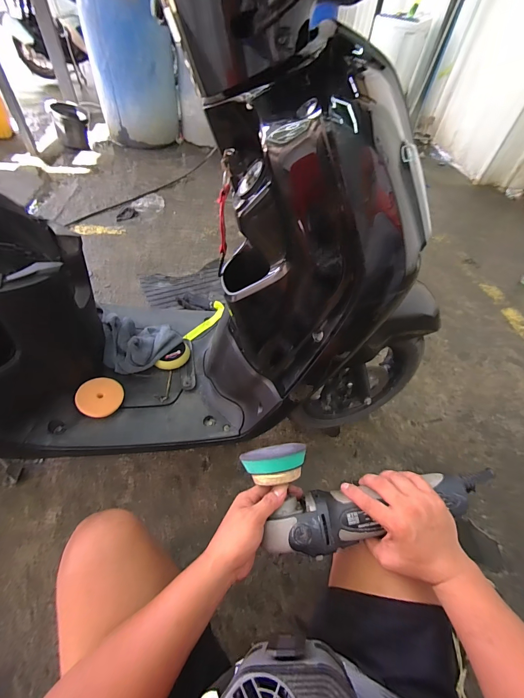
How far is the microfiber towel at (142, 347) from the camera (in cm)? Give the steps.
Edges: (105, 343), (183, 343)
Physical span ≈ 19.4 cm
Apparent span = 183 - 105 = 78 px
Focal length ≈ 310 px
Depth = focal length * physical span / apparent span = 310 * 19.4 / 78 = 77.1 cm
